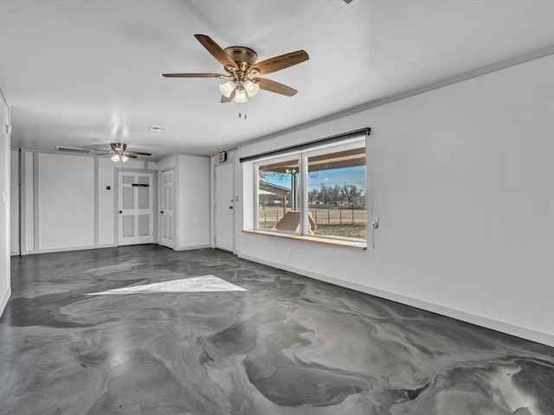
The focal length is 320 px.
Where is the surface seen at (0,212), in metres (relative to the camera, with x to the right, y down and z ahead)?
(-2.85, 0.05, 3.28)

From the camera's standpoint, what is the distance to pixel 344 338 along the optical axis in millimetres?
2738

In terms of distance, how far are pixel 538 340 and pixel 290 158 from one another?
400 centimetres

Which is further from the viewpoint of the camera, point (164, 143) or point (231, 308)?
point (164, 143)

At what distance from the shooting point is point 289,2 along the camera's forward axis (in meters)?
1.94

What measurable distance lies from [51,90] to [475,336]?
4.80m

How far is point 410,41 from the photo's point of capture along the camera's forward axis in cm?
241

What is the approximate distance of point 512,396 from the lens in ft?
6.33

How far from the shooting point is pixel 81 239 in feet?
25.3

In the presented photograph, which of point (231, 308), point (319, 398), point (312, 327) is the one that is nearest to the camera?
point (319, 398)

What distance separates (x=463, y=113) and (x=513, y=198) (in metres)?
0.93

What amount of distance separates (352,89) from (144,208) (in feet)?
23.0

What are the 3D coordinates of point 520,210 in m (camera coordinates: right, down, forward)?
(2.09, 0.03, 2.73)

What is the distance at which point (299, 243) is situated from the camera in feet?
16.8

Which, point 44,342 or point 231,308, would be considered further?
point 231,308

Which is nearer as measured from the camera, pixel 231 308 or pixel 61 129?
pixel 231 308

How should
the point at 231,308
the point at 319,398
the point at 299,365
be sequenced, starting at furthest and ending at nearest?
the point at 231,308, the point at 299,365, the point at 319,398

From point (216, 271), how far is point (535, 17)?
482 cm

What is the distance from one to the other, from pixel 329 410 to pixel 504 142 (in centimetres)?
264

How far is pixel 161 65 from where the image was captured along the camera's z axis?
9.14ft

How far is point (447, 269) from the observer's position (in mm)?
3244

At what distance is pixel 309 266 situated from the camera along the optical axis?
16.1 feet

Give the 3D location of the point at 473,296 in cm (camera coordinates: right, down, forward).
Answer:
(188, 85, 305)
